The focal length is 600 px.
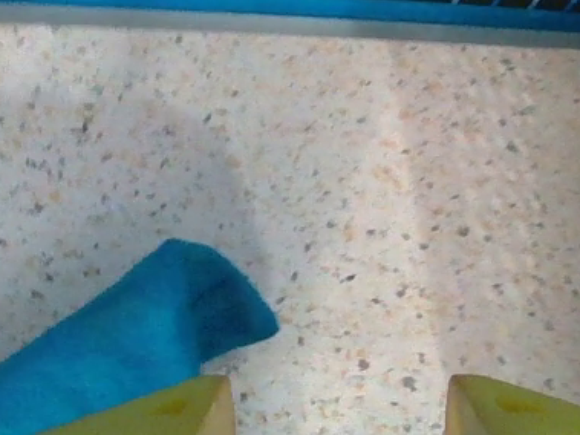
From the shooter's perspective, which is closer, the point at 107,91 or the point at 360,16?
the point at 107,91

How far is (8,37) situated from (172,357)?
11.1cm

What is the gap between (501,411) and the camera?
0.076 m

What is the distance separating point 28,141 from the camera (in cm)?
17.5

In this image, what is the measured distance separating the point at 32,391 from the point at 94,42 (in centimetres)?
10.6

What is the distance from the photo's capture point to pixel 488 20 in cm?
23.9

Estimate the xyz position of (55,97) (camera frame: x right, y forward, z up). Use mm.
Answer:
(-69, 181, 36)

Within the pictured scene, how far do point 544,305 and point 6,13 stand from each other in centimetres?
19.4

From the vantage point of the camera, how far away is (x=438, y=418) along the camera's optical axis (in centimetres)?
17.1

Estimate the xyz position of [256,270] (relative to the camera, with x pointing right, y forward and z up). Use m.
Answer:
(-0.009, 0.175, -0.015)

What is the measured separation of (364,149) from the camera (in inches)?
7.69

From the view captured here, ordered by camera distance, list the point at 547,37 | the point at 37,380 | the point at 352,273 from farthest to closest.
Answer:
the point at 547,37
the point at 352,273
the point at 37,380

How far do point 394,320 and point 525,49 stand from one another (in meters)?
0.122

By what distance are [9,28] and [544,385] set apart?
0.196m

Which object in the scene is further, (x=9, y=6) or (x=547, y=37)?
(x=547, y=37)

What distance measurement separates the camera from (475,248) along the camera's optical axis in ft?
0.626

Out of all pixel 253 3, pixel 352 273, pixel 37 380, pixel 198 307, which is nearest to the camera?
pixel 37 380

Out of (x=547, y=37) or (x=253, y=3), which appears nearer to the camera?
(x=253, y=3)

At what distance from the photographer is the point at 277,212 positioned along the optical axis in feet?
0.598

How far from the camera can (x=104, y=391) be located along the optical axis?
0.142 metres

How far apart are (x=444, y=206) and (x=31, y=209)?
124 mm

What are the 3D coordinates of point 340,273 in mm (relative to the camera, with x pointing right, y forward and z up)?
(15, 180, -16)

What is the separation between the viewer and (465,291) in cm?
18.5
